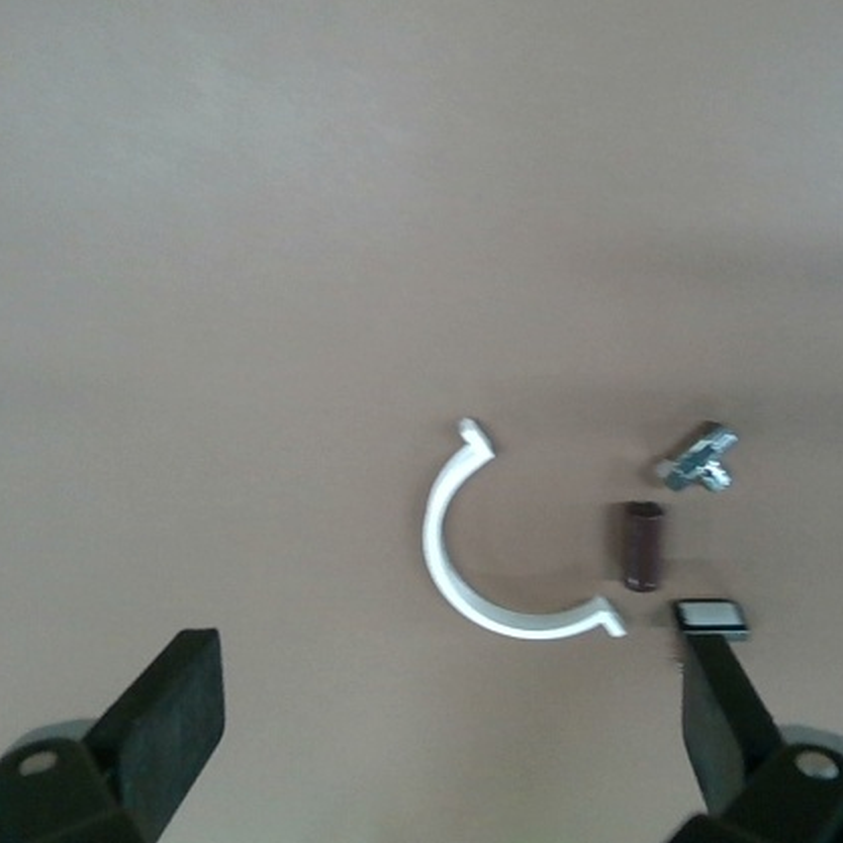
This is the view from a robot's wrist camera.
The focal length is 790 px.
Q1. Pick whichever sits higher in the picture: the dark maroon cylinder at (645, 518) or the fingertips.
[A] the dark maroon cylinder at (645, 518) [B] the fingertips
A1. [A]

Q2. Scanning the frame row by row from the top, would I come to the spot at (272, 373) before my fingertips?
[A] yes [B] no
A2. [A]

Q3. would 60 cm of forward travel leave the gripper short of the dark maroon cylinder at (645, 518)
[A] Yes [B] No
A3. [B]

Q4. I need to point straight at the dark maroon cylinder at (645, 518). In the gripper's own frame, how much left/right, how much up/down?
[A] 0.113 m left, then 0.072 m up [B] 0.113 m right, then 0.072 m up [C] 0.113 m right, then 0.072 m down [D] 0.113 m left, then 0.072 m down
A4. [C]

